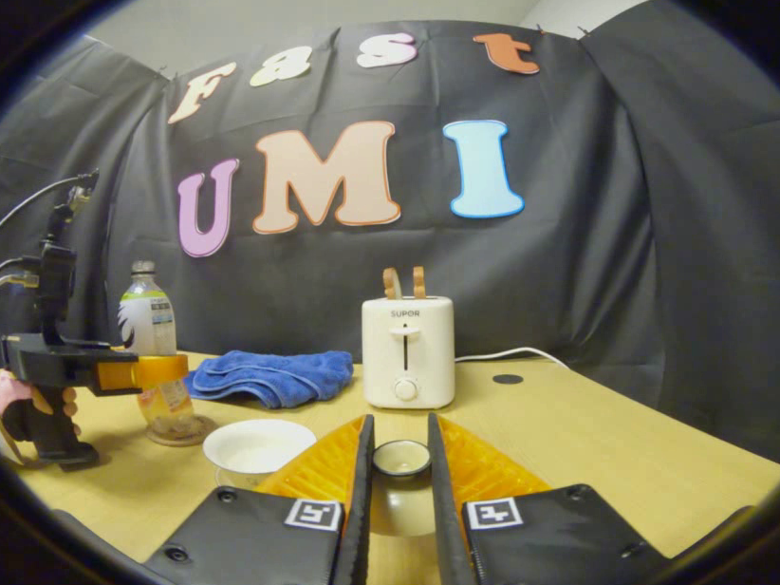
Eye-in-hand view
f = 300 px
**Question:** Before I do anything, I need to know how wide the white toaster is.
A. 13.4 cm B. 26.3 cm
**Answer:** A

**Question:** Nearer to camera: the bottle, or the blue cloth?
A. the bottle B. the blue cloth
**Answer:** A

